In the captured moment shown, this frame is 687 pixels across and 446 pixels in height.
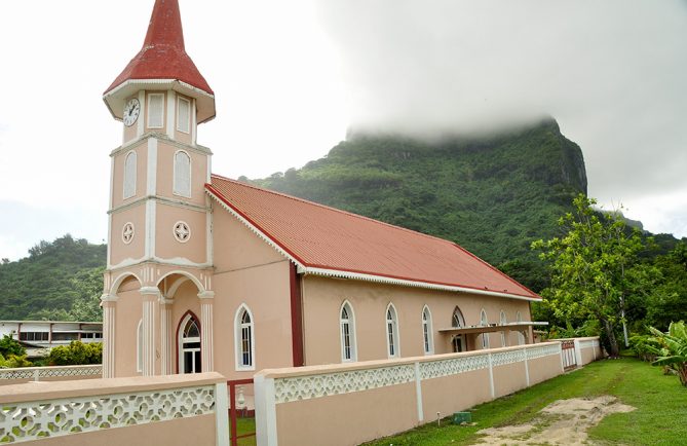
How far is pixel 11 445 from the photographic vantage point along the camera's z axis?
535 cm

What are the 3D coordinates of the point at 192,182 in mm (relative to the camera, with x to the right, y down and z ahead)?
(-4570, -1228, 16938)

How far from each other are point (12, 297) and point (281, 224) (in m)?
49.0

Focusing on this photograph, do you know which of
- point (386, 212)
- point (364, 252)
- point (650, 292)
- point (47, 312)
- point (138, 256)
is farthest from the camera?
point (386, 212)

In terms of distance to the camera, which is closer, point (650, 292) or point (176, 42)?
point (176, 42)

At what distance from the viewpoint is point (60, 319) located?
50.0m

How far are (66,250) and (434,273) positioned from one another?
59.0 m

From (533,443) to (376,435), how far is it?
2.65m

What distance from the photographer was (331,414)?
29.7 ft

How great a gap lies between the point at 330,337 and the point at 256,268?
277 cm

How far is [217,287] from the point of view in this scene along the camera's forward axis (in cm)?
1641

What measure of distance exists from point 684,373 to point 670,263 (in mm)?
27746

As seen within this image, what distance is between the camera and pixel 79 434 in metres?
5.86

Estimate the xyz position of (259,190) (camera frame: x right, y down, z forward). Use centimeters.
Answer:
(-301, -116, 2003)

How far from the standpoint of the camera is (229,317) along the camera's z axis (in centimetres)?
1585

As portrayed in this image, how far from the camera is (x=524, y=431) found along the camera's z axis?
10250mm

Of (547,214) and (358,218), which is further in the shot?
(547,214)

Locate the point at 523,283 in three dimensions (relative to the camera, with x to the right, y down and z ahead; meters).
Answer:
(15.91, 5.32, 49.53)

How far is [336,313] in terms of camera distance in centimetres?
1566

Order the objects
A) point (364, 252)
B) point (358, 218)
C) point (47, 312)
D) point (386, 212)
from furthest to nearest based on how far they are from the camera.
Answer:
1. point (386, 212)
2. point (47, 312)
3. point (358, 218)
4. point (364, 252)

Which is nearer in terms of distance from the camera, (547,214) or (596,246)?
(596,246)

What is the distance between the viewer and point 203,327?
15906mm

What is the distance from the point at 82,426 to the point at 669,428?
29.8 feet
